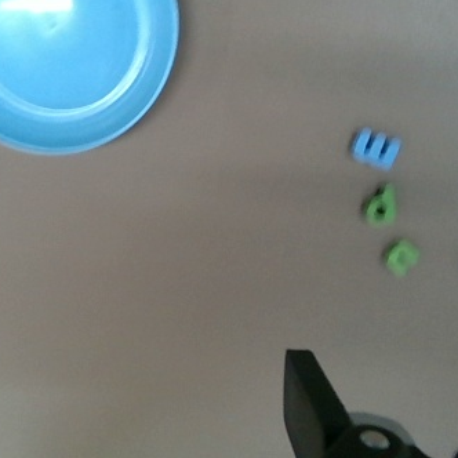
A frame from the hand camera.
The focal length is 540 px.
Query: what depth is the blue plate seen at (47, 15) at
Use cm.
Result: 42.6
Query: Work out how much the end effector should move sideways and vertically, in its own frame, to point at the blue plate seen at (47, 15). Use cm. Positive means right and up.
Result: [-8.0, 16.7]
